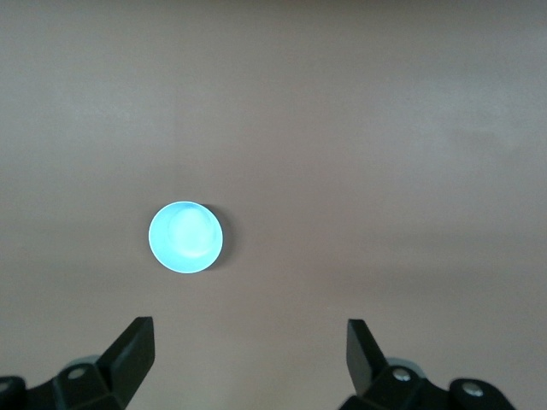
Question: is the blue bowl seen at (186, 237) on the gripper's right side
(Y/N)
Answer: N

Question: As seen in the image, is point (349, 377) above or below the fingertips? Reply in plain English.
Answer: Point (349, 377) appears below the fingertips in the image.

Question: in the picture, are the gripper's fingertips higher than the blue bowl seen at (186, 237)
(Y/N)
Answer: N.

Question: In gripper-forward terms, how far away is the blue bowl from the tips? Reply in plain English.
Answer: The remaining forward travel before the fingers are even with the blue bowl is 41.2 centimetres.

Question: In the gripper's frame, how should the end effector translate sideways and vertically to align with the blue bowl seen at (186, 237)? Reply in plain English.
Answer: To line the gripper up with the blue bowl seen at (186, 237) in its own frame, it should move 14.0 centimetres left and 4.3 centimetres down.

